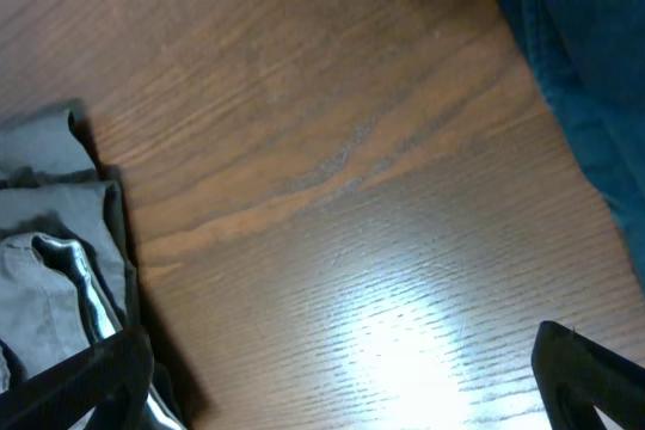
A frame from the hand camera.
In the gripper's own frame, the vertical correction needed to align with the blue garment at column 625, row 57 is 6.3 cm up.
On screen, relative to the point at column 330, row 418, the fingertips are higher.
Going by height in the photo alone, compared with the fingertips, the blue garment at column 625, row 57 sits higher.
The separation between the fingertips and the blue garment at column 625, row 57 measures 18.1 cm.
